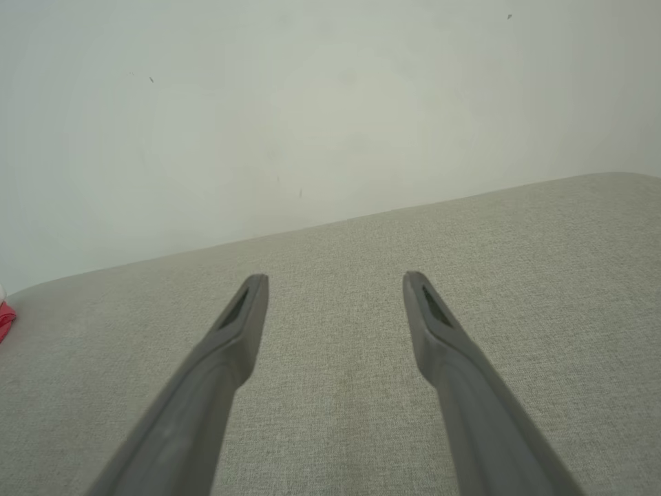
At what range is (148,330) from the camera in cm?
33.6

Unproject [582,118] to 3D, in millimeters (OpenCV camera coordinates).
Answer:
(425, -219, 558)

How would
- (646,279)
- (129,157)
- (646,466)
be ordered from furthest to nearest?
(129,157) → (646,279) → (646,466)

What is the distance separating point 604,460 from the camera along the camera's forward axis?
0.493 feet

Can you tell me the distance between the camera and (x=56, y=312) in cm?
43.5

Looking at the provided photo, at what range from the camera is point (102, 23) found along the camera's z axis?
0.570 m

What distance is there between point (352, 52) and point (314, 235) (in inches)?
12.31

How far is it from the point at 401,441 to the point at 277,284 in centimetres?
20.5

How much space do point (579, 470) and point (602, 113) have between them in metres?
0.620

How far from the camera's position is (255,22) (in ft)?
1.800

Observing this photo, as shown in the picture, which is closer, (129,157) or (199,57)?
(199,57)

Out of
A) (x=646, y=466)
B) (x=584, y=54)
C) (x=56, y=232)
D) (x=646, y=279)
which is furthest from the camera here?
(x=56, y=232)

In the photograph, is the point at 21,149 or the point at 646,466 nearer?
the point at 646,466

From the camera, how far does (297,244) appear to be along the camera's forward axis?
437mm

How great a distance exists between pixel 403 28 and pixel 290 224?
0.381 m

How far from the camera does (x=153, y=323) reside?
34.5 centimetres

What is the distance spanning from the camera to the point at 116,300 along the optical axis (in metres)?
0.417

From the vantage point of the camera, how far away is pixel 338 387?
22.4 centimetres

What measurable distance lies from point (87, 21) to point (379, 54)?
0.471 metres

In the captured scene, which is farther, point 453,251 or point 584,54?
point 584,54

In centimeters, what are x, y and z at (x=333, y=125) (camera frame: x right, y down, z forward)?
(0.7, -21.1, 60.5)

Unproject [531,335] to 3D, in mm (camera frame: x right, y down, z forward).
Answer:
(138, 60, 221)

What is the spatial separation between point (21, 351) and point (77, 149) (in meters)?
0.444
